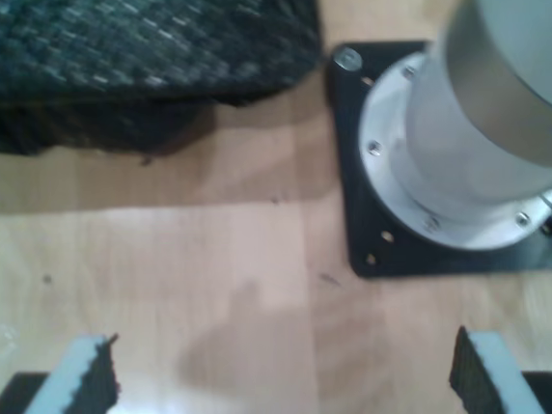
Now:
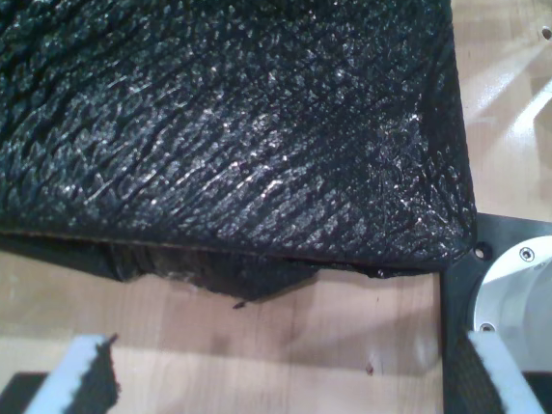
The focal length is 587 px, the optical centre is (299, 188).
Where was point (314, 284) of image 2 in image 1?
[213, 133]
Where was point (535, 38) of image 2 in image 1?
out of view
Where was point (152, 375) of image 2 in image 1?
[76, 233]
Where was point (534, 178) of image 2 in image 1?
[418, 0]
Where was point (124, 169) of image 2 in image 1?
out of view
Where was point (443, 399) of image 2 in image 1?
[343, 213]
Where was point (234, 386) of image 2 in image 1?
[152, 231]
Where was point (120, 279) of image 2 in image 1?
[26, 153]
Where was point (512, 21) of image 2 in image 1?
out of view
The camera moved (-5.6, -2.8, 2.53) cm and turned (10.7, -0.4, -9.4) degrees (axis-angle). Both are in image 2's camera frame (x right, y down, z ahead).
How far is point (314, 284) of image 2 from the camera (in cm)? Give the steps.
Same point in image 1: (213, 133)
Lens distortion: small
With the camera's turn undone = (213, 133) rotated by (-10.7, 0.4, 9.4) degrees = (218, 229)
Disparity in x = 218 - 314 = -96 px
Pixels from centre = 218 - 299 = -81 px
Depth = (focal length · move right - pixels from centre · move ahead) / disparity = (587 · (-5.6) - (-81) · 2.53) / (-96) = (-3287.2 - (-204.93)) / (-96) = -3082.27 / (-96) = 32.1 cm
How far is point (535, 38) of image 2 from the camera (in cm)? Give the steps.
Same point in image 1: out of view, so can't triangulate
Depth by eye ≈ 43.3 cm
